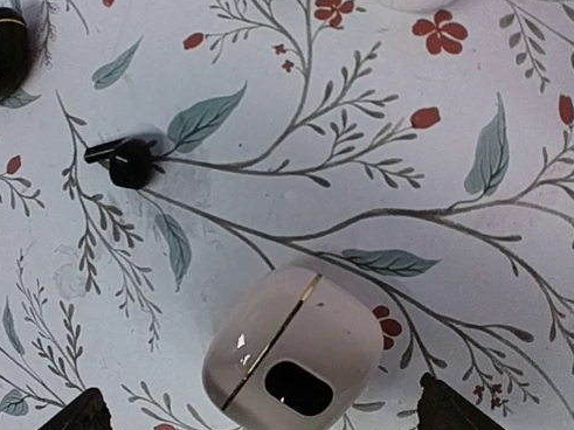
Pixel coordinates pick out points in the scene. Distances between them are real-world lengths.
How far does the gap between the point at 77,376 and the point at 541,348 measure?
17.8 centimetres

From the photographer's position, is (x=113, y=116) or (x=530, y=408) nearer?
(x=530, y=408)

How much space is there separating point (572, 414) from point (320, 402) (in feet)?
0.310

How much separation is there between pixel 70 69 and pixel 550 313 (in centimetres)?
20.0

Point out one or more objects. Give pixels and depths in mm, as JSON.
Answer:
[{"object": "closed beige case", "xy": [292, 355], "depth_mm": 101}]

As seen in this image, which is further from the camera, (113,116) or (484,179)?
(113,116)

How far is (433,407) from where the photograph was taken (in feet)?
0.298

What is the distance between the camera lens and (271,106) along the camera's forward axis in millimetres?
124

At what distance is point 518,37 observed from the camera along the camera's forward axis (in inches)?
4.17

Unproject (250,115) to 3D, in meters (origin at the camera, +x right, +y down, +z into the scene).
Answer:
(-0.012, -0.032, 0.125)

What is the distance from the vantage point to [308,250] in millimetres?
123

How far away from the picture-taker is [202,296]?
0.131 metres

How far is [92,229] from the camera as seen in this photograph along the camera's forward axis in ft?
0.459

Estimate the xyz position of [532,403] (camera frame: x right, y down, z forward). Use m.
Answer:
(0.084, 0.064, 0.108)

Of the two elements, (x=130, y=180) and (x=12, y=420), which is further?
(x=12, y=420)

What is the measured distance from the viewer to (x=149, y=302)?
0.445 feet

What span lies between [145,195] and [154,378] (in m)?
0.069

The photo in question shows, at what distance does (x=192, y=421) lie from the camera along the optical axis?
0.134 meters
